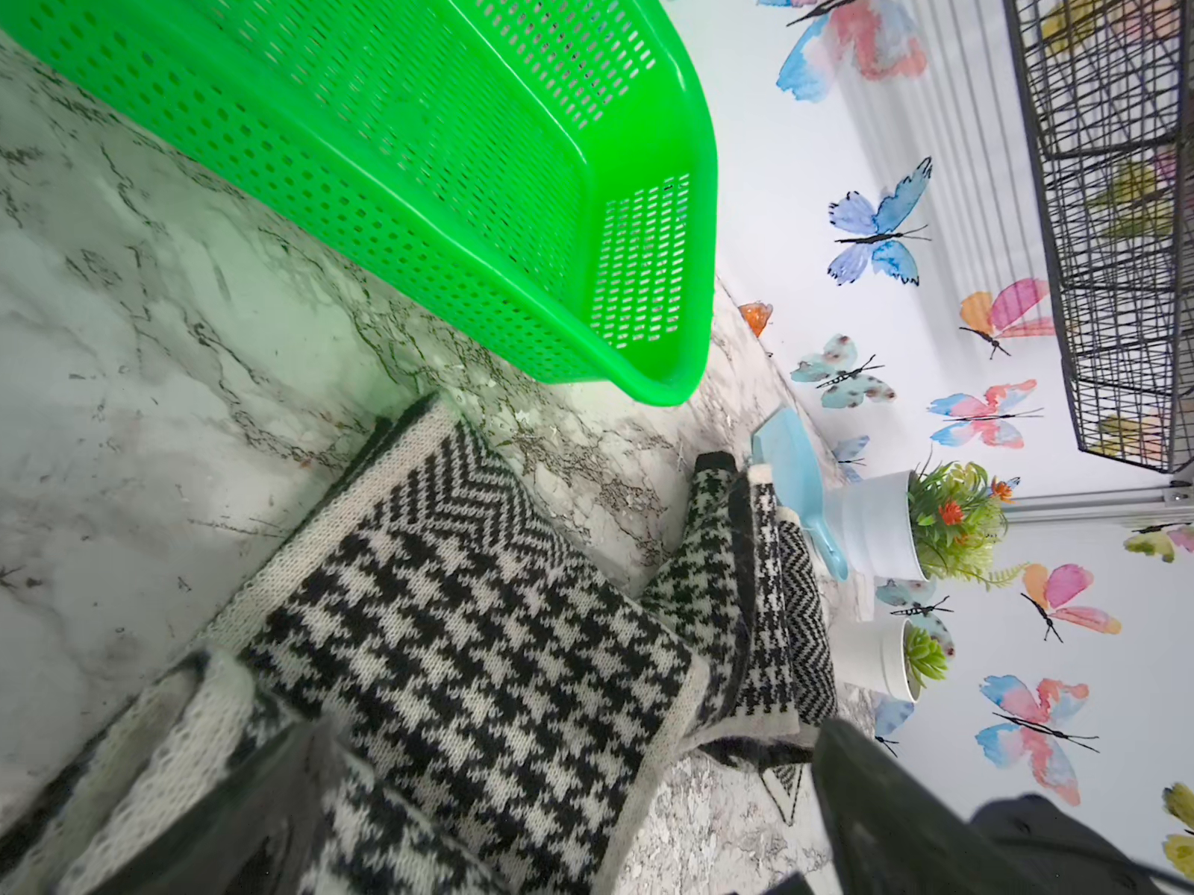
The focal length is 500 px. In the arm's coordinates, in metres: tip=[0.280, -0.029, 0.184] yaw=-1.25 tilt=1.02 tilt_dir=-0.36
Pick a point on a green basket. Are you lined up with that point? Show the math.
Green basket: at (489, 144)
Going straight down, the gripper lands at: (286, 665)
Error right in the image ≈ 0.090 m
Error up in the image ≈ 0.298 m
Image right, in the arm's axes = (cos(yaw), sin(yaw)) = (cos(-1.25), sin(-1.25)) = (0.315, -0.949)
Image up, in the arm's axes = (-sin(yaw), cos(yaw)) = (0.949, 0.315)
Move = error right · image right + error up · image up = 0.090 · (0.315, -0.949) + 0.298 · (0.949, 0.315) = (0.311, 0.008) m
Goal = tip + move = (0.280, -0.029) + (0.311, 0.008) = (0.591, -0.021) m
Length of the move = √(0.311² + 0.008²) = 0.311 m
Lined up (within 0.02 m)? 0.311 ≥ 0.02, so no
